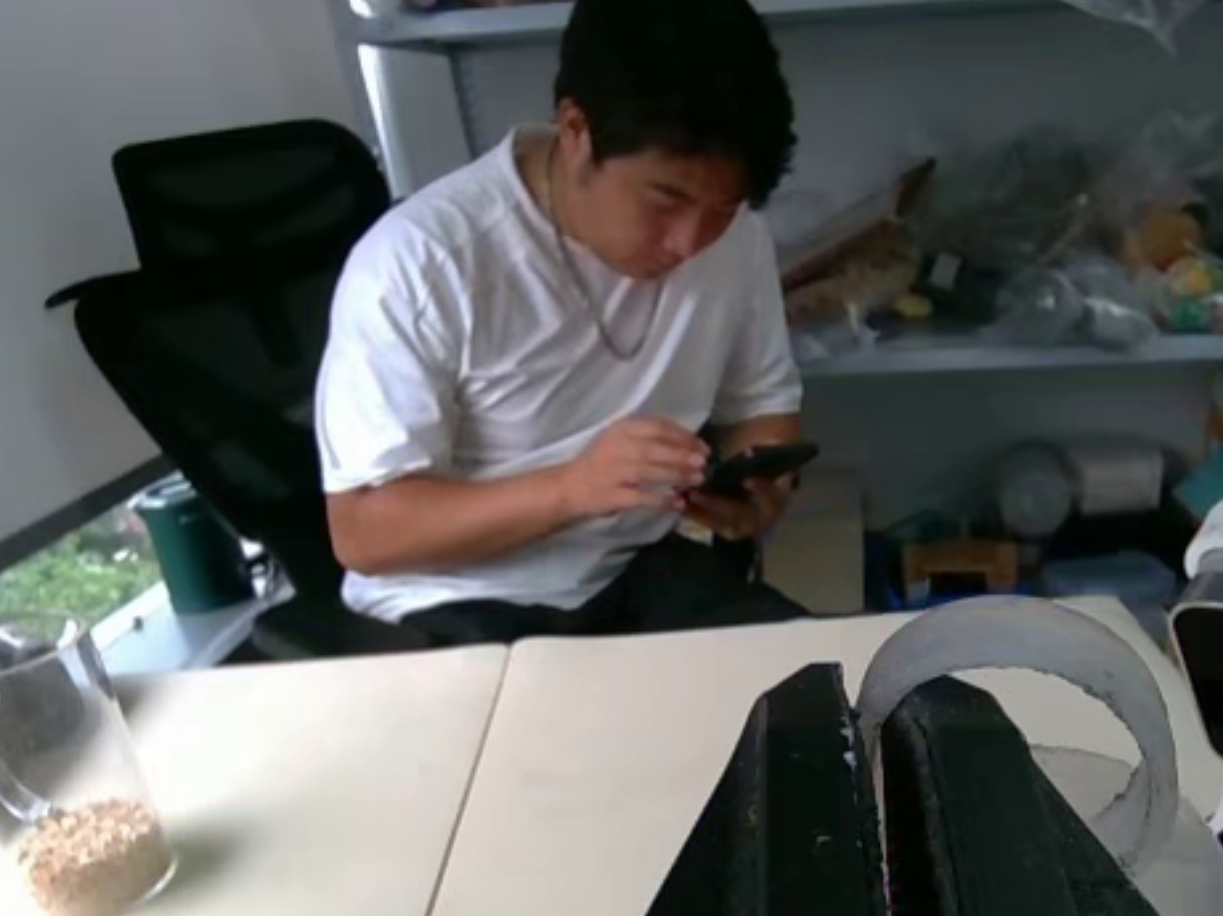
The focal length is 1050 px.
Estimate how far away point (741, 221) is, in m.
1.06
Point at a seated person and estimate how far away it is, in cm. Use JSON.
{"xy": [577, 349], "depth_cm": 100.0}
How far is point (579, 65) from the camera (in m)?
0.83
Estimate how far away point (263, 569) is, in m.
1.47
